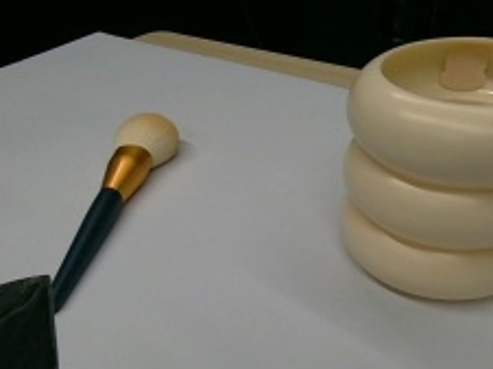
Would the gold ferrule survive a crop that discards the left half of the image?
No.
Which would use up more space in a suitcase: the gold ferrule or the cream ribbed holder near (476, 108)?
The cream ribbed holder.
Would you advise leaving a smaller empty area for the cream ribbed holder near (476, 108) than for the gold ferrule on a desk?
No.
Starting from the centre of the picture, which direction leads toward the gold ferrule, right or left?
Left.
